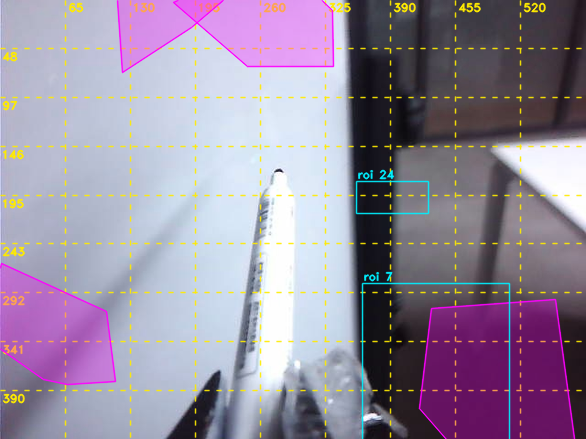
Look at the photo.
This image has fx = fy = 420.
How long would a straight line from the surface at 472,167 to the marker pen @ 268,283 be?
293.3 cm
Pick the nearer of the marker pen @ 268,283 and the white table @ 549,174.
the marker pen
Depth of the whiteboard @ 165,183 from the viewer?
35.3 cm
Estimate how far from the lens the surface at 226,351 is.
45.9 cm
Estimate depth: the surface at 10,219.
35.7 cm
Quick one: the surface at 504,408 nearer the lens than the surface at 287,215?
no
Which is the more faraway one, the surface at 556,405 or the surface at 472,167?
the surface at 472,167
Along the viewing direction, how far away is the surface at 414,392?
139.9 cm
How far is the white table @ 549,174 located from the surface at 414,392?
83.3 cm
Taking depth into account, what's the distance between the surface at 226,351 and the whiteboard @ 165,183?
20.8 cm
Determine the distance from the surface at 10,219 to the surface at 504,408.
145.5 cm
